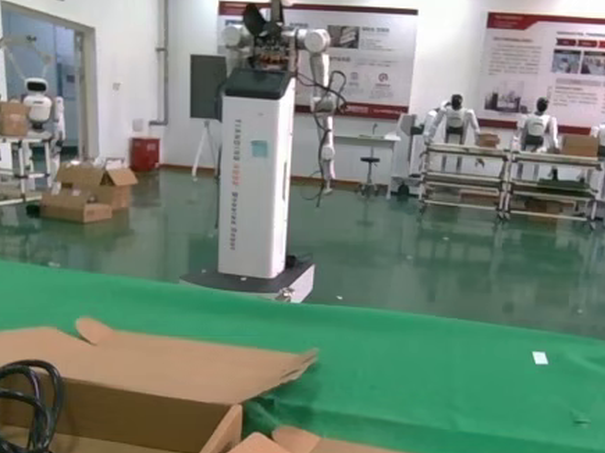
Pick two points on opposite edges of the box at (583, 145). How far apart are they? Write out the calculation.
True span ≈ 37.6 cm
Edges: (563, 144), (597, 147)
Span in pixels = √((597 - 563)² + (147 - 144)²) = 34 px
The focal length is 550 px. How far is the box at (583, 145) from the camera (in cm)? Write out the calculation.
Depth = focal length × true span / span in pixels = 550 × 37.6 / 34 = 608.2 cm
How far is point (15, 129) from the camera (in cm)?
431.6
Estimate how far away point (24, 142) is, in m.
4.640
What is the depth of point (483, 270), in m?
4.069
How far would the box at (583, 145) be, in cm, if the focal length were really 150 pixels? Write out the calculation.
Depth = focal length × true span / span in pixels = 150 × 37.6 / 34 = 165.9 cm
